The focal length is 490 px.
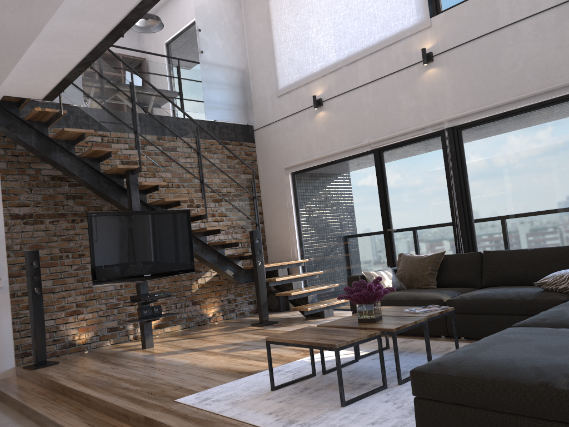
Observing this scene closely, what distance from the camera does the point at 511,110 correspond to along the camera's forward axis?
4.96 m

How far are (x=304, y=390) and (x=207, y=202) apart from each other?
440 cm

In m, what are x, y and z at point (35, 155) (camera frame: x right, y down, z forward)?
(-2.87, -0.76, 5.67)

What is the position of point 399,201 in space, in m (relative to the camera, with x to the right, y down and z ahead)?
(1.41, -0.24, 6.03)

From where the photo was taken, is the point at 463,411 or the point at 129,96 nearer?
the point at 463,411

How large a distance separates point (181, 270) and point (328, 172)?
8.14 ft

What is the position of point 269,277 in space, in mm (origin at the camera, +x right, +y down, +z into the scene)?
(-212, 805, 7080)

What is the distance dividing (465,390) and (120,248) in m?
4.12

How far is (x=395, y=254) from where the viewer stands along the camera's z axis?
610 cm

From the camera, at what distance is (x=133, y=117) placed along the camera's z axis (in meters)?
5.48

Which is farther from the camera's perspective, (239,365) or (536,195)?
(536,195)

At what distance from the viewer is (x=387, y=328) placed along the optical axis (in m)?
3.10

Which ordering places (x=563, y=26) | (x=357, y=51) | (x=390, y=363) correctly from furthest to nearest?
(x=357, y=51)
(x=563, y=26)
(x=390, y=363)

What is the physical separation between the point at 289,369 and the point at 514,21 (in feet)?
13.0

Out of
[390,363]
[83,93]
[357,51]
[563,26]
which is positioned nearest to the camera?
[390,363]

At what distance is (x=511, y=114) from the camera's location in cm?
498

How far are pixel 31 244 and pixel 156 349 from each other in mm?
1849

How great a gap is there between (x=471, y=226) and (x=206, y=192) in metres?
3.08

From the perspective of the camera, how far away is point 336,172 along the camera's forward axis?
6.74 m

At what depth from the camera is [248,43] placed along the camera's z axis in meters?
7.91

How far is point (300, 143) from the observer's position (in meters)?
7.14

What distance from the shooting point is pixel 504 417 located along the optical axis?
184cm

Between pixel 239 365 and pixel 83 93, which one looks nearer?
pixel 239 365
